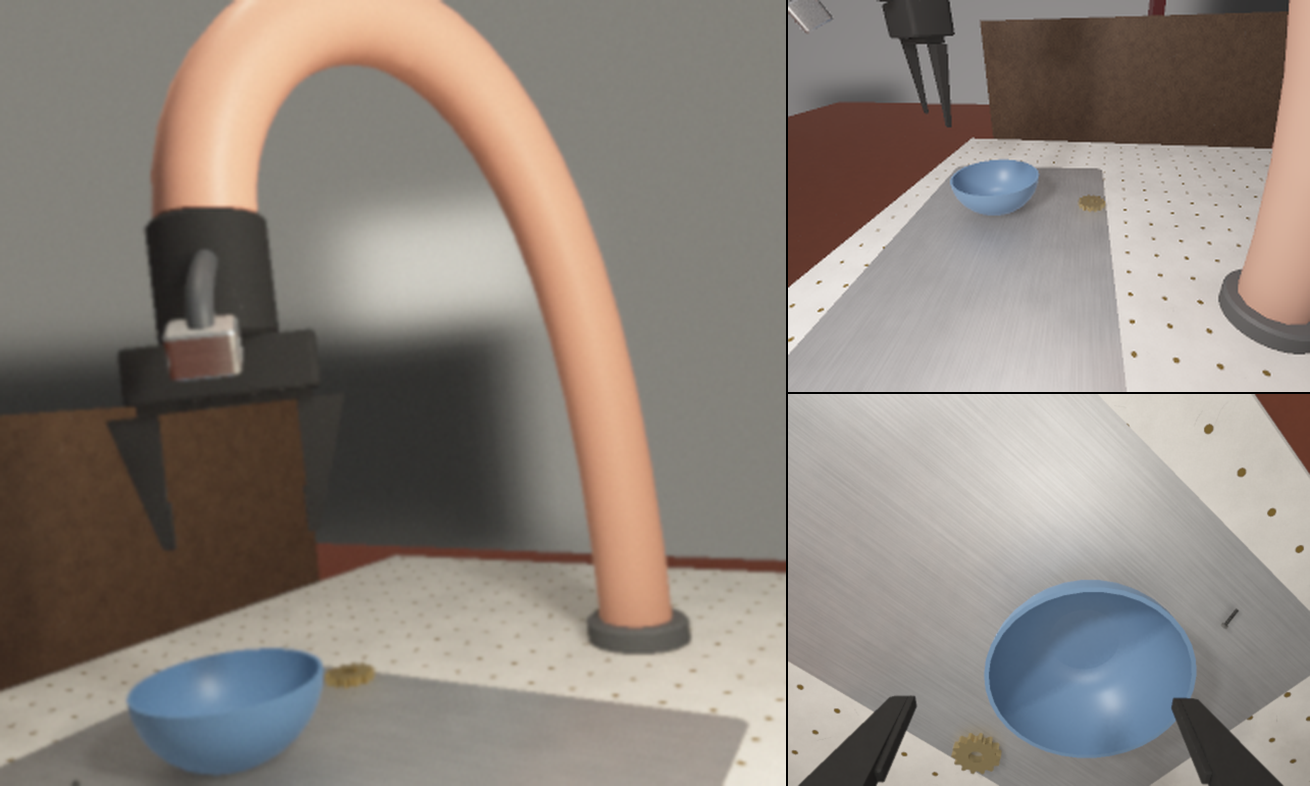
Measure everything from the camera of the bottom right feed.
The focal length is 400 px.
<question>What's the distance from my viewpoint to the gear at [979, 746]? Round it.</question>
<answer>34 cm</answer>
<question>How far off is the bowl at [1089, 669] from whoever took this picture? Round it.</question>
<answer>31 cm</answer>
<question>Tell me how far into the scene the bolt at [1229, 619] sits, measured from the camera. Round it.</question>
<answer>29 cm</answer>
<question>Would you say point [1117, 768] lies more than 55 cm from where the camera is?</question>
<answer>no</answer>
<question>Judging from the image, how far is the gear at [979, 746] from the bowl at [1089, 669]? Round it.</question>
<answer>12 cm</answer>
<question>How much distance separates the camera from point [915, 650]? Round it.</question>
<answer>31 cm</answer>
